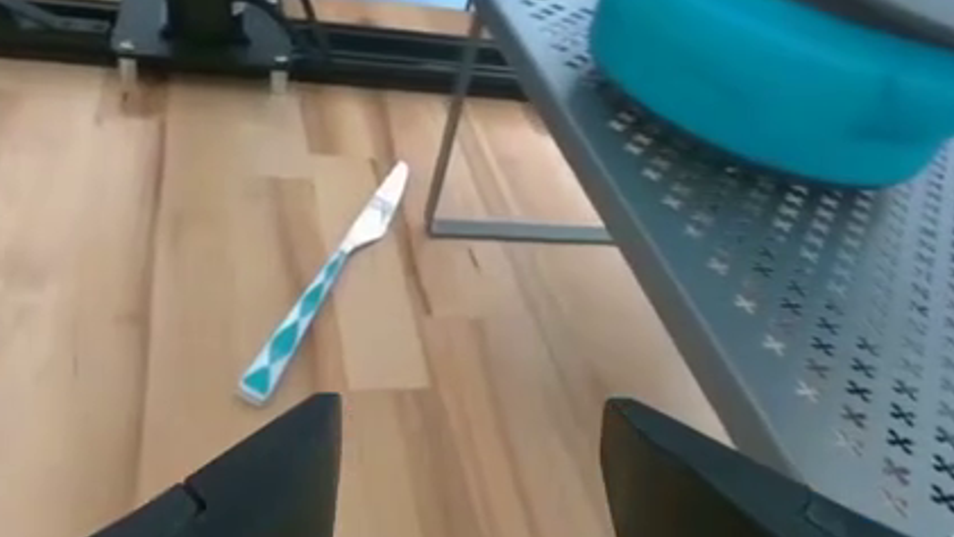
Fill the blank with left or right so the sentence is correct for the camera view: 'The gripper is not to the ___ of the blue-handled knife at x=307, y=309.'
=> left
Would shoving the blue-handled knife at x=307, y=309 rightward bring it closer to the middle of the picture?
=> yes
